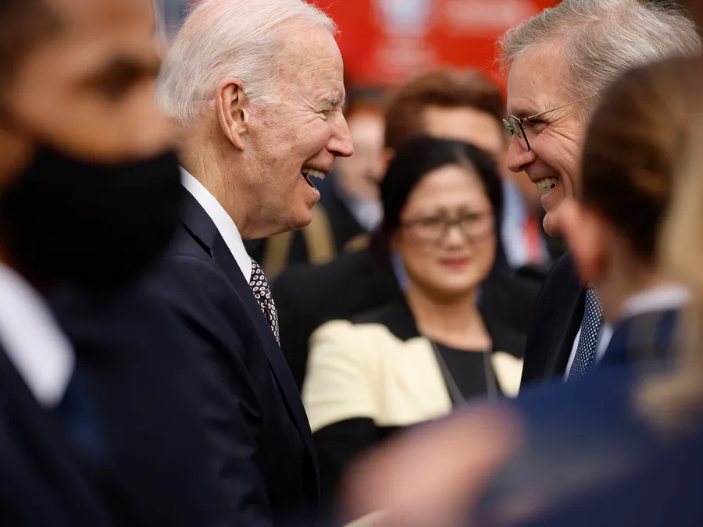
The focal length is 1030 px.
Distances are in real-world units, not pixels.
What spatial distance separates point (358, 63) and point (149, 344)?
8.89 metres

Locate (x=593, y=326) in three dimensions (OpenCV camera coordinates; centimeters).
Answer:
(62, 16, 266)

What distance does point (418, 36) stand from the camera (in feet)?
32.6

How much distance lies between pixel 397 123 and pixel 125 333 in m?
3.69

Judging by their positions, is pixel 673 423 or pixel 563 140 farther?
pixel 563 140

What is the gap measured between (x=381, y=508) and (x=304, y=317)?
9.87 feet

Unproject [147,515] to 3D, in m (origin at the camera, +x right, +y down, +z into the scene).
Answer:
(-0.25, 0.31, 1.27)

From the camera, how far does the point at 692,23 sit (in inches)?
107

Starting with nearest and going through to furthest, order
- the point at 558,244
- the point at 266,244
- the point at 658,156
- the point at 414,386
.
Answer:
the point at 658,156, the point at 414,386, the point at 558,244, the point at 266,244

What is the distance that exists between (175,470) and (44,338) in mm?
244

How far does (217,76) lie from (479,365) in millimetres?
1763

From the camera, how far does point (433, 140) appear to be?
4.41m

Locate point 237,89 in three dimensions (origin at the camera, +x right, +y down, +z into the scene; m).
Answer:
(-0.31, -0.47, 2.77)

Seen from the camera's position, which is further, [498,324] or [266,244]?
[266,244]

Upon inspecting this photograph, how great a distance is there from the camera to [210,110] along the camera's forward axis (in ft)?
9.07

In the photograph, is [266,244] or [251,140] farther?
[266,244]

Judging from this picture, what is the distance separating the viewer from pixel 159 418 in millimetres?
1318

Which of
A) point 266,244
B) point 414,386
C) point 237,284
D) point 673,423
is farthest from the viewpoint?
point 266,244

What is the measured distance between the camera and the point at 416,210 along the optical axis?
436 centimetres

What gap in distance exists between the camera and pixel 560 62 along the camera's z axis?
2.77 metres

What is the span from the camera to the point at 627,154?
1345 mm

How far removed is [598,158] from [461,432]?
1.48 ft

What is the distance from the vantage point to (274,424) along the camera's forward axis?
7.76 feet
